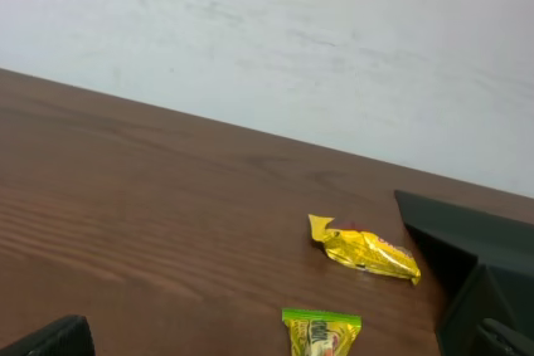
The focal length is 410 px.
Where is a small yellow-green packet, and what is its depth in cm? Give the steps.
Position in the image: (357, 248)
Endpoints: (311, 231), (420, 273)
Apparent size = √((420 - 311)² + (273 - 231)²) = 117 px
Actual size ≈ 11.0 cm
Distance = focal length × actual size / apparent size = 410 × 11.0 / 117 = 38.5 cm
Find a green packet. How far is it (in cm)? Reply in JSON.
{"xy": [323, 331], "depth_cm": 27.3}
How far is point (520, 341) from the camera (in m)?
0.080
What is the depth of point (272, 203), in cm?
46.0
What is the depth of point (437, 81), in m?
0.582
